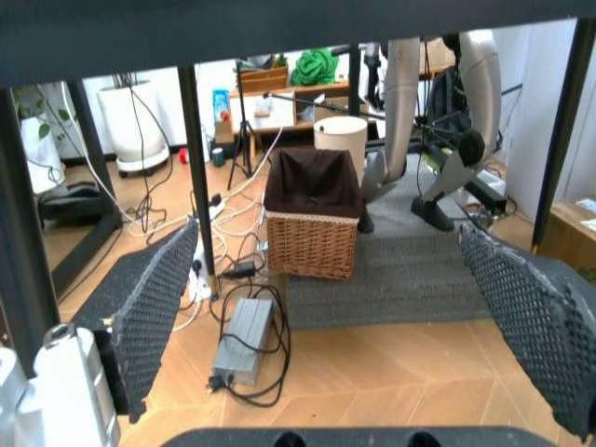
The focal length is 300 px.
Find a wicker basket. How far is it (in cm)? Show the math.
Position in the image: (309, 244)
Opposite edges: (268, 241), (354, 249)
Size in the image = √((354 - 268)² + (249 - 241)²) = 86 px
True size ≈ 28.8 cm
Distance = focal length × true size / size in the image = 300 × 28.8 / 86 = 100.5 cm
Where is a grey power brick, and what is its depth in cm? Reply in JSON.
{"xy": [249, 325], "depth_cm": 102.6}
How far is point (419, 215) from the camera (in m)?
1.334
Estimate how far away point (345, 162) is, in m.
1.277
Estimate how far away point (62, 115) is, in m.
2.328
